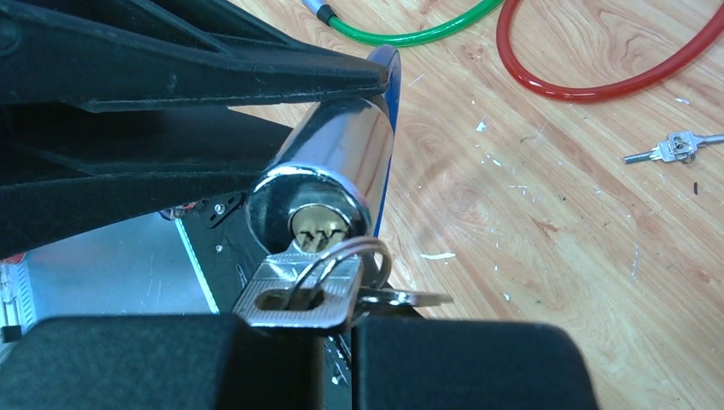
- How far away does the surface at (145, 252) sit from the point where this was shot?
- Around 53.6 centimeters.
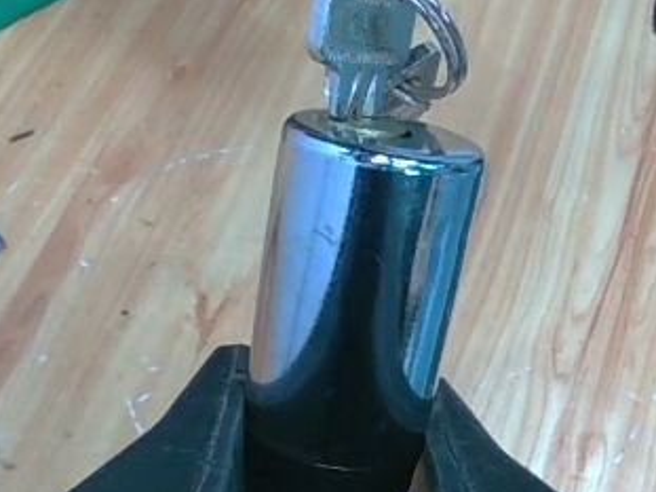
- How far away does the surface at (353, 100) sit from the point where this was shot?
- Around 10.8 centimeters.
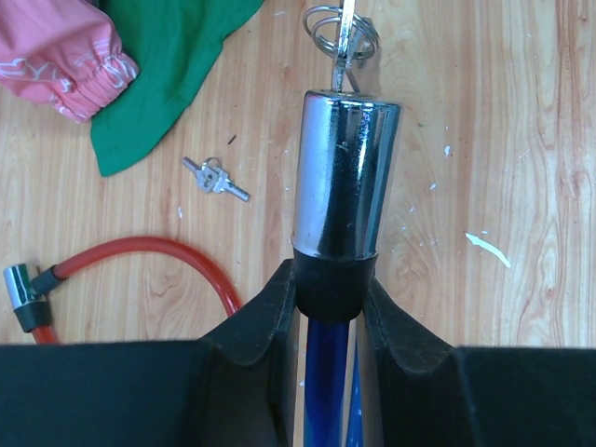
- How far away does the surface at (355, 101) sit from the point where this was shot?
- Around 8.7 centimeters.
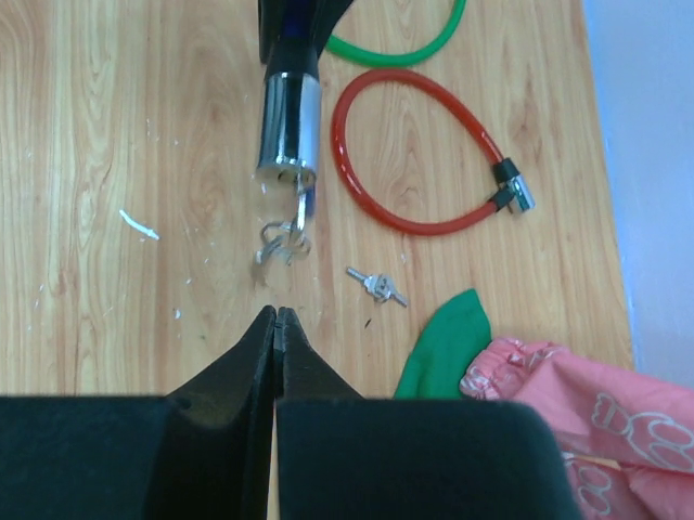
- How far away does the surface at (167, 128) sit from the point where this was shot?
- Around 35.1 centimeters.
